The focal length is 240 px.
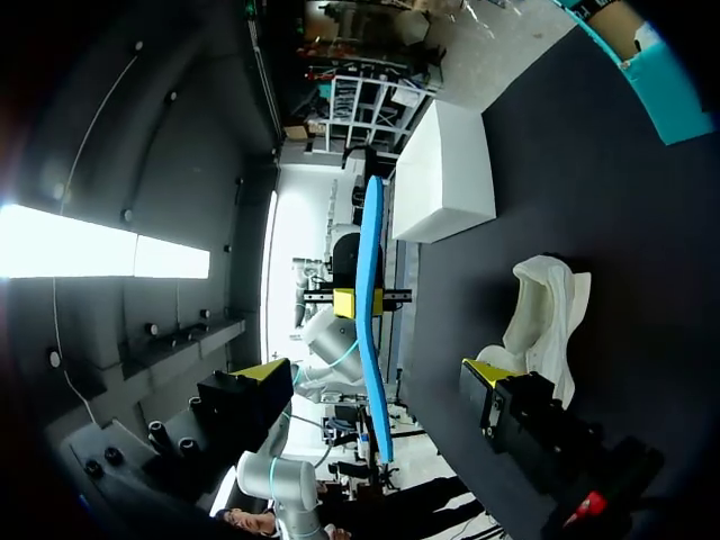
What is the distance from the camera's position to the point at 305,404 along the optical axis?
4639mm

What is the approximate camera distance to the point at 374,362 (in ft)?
0.555

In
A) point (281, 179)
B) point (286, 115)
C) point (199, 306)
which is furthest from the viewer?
point (281, 179)

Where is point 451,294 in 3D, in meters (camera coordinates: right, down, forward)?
(0.218, 0.050, 0.666)

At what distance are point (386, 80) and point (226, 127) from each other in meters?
2.882

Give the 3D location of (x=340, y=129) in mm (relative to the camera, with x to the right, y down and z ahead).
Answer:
(-752, -3015, 4142)

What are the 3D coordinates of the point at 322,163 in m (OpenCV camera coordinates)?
(-1.182, -2.450, 4.611)

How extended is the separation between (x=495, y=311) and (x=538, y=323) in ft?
0.537

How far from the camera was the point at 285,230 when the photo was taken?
464.6 centimetres

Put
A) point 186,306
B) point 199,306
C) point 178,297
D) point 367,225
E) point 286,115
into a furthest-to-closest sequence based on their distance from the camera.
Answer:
point 286,115 > point 199,306 > point 186,306 > point 178,297 > point 367,225

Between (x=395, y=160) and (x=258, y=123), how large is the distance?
265.2 cm

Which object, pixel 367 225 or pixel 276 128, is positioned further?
pixel 276 128

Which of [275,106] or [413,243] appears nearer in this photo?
[413,243]

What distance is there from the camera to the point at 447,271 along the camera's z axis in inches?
27.63

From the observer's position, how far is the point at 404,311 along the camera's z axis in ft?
3.566

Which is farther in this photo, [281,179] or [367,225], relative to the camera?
[281,179]

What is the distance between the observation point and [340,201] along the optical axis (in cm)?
471.5

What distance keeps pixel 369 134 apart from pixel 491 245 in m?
4.427

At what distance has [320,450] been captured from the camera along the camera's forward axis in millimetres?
4594

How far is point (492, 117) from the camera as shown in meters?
0.440

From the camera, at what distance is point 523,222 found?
384 millimetres

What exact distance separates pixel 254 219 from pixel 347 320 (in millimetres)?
4886

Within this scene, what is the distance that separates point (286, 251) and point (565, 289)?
4.933 meters
